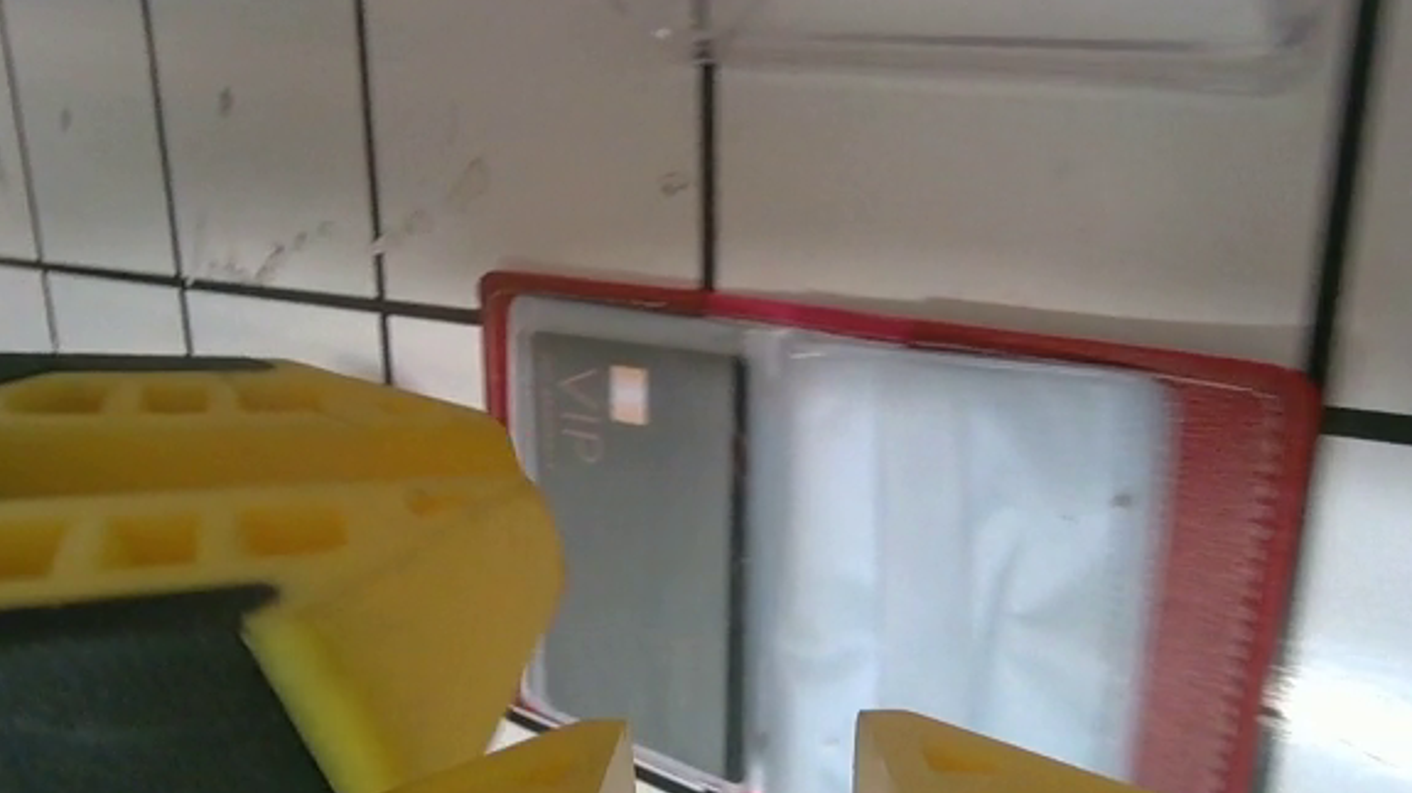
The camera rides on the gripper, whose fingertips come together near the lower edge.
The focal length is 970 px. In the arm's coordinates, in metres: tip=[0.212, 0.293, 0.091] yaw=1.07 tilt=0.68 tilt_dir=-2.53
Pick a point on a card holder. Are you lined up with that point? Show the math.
Card holder: pixel (1226, 546)
Spot straight below the gripper: (1028, 546)
Offset right in the picture ≈ 0.029 m
Offset up in the picture ≈ 0.006 m
Picture right, in the arm's axes = (cos(yaw), sin(yaw)) = (cos(1.07), sin(1.07)) = (0.480, 0.877)
Picture up, in the arm's axes = (-sin(yaw), cos(yaw)) = (-0.877, 0.480)
Move = offset right × picture right + offset up × picture up = 0.029 × (0.480, 0.877) + 0.006 × (-0.877, 0.480) = (0.009, 0.028) m
New position = tip + move = (0.212, 0.293) + (0.009, 0.028) = (0.221, 0.321) m
Distance to move = √(0.009² + 0.028²) = 0.029 m
Lined up (within 0.02 m)? 0.029 ≥ 0.02, so no
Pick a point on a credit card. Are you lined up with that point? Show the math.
Credit card: pixel (637, 546)
Spot straight below the gripper: (1028, 546)
Offset right in the picture ≈ -0.080 m
Offset up in the picture ≈ -0.013 m
Picture right, in the arm's axes = (cos(yaw), sin(yaw)) = (cos(1.07), sin(1.07)) = (0.480, 0.877)
Picture up, in the arm's axes = (-sin(yaw), cos(yaw)) = (-0.877, 0.480)
Move = offset right × picture right + offset up × picture up = -0.080 × (0.480, 0.877) + (-0.013) × (-0.877, 0.480) = (-0.027, -0.076) m
New position = tip + move = (0.212, 0.293) + (-0.027, -0.076) = (0.185, 0.217) m
Distance to move = √((-0.027)² + (-0.076)²) = 0.081 m
Lined up (within 0.02 m)? 0.081 ≥ 0.02, so no
